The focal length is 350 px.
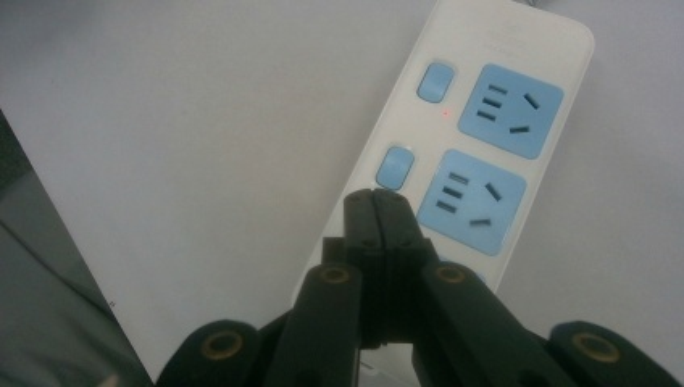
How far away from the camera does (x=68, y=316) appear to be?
0.22m

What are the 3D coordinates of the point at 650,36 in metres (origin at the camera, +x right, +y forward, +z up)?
(0.152, 0.171, 0.077)

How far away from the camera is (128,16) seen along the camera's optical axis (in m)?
0.21

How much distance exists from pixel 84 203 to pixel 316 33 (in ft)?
0.51

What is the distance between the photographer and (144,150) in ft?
0.62

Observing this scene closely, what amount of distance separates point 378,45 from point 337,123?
1.89 inches

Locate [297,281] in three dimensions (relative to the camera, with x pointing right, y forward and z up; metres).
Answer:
(-0.021, 0.169, -0.042)

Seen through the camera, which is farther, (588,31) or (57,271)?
(57,271)

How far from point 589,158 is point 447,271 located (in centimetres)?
13.6

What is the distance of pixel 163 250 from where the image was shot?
178 millimetres

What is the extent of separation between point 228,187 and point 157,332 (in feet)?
0.26

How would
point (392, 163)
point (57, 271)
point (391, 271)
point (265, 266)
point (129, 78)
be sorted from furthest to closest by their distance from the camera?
point (57, 271)
point (129, 78)
point (265, 266)
point (392, 163)
point (391, 271)

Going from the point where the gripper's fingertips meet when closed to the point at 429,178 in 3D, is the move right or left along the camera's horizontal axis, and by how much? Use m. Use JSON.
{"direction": "right", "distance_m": 0.027}

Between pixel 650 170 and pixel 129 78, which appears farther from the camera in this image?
pixel 129 78

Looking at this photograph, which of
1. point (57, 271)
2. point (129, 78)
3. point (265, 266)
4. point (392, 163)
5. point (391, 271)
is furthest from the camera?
point (57, 271)

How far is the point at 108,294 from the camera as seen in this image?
0.578 feet

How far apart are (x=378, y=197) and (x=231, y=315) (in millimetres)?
106

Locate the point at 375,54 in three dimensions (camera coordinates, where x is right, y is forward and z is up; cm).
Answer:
(1.8, 18.6, 7.4)

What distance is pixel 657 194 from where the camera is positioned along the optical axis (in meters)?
0.16

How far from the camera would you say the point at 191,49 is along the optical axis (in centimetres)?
19.9

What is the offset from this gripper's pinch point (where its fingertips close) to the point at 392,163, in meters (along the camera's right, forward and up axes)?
(0.012, 0.032, 0.019)

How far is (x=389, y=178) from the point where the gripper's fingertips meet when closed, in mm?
35

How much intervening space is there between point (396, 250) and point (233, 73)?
6.19 inches

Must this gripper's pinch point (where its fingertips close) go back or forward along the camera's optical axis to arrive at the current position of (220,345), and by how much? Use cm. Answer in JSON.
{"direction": "back", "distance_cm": 5.6}

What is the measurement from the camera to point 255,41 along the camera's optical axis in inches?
7.71

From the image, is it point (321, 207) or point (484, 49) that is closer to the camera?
point (484, 49)

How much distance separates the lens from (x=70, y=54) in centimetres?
20.7
